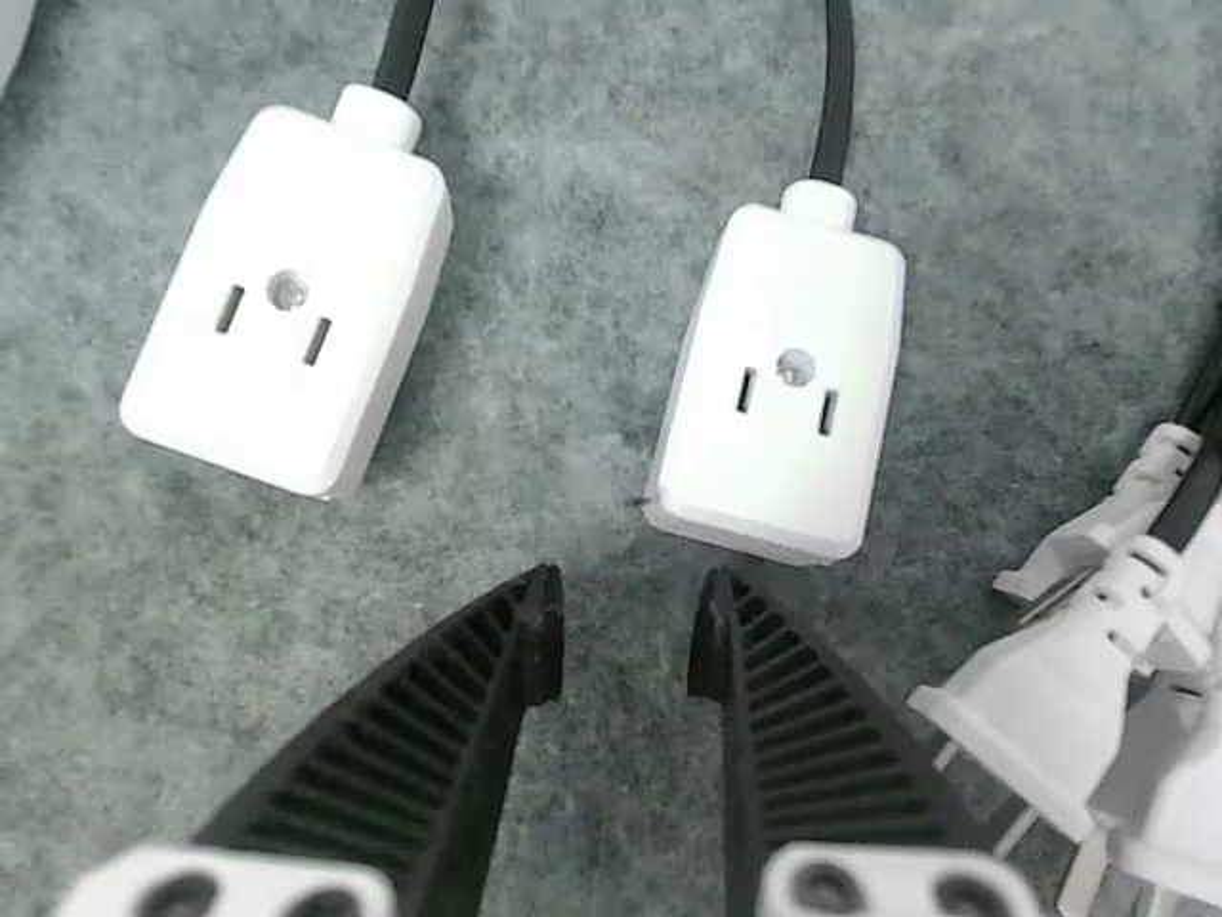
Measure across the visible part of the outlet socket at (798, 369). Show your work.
Physical size: about 3.1 cm
Edges: (684, 340), (889, 393)
Apparent size = sqrt((889 - 684)^2 + (393 - 340)^2) = 212 px
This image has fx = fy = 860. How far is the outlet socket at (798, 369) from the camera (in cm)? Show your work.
Distance = focal length * physical size / apparent size = 860 * 3.1 / 212 = 12.6 cm
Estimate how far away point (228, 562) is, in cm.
13.4
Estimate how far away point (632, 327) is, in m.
0.14
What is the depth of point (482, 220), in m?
0.14
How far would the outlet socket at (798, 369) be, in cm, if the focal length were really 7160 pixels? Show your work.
Distance = focal length * physical size / apparent size = 7160 * 3.1 / 212 = 104.7 cm
